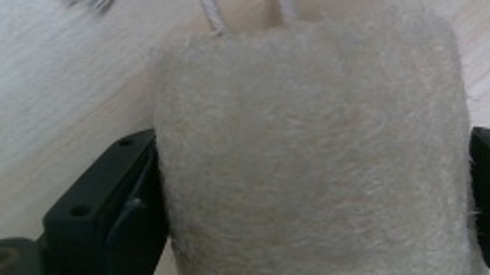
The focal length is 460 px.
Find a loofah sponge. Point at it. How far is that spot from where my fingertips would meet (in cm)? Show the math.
Where the fingertips would meet: at (313, 159), depth: about 11.4 cm
Loofah sponge: at (313, 123), depth: about 7.3 cm
Ahead = object depth - fingertip depth = 7.3 - 11.4 = -4.1 cm
Right of the fingertips: about -0.3 cm
Down from the fingertips: about -0.8 cm
Distance = sqrt(ahead^2 + right^2 + down^2) = sqrt((-4.1)^2 + (-0.3)^2 + (-0.8)^2) = 4.2 cm
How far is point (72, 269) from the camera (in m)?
0.066
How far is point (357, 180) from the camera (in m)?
0.074
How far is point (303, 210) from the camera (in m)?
0.074
